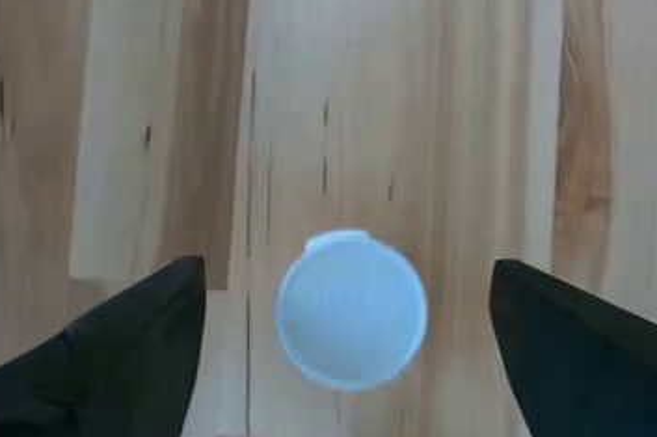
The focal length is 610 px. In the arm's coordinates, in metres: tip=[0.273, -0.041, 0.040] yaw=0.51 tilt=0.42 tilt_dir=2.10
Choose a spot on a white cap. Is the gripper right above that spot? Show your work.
White cap: at (352, 315)
Going straight down, the gripper lands at: (361, 288)
Gap right in the picture ≈ -0.001 m
Gap up in the picture ≈ -0.004 m
Picture right, in the arm's axes = (cos(yaw), sin(yaw)) = (cos(0.51), sin(0.51)) = (0.873, 0.488)
Picture up, in the arm's axes = (-sin(yaw), cos(yaw)) = (-0.488, 0.873)
Move = gap right * picture right + gap up * picture up = -0.001 * (0.873, 0.488) + (-0.004) * (-0.488, 0.873) = (0.001, -0.004) m
Target = tip + move = (0.273, -0.041) + (0.001, -0.004) = (0.274, -0.045) m
Length of the move = sqrt(0.001^2 + (-0.004)^2) = 0.004 m
Lined up (within 0.02 m)? 0.004 < 0.02, so yes
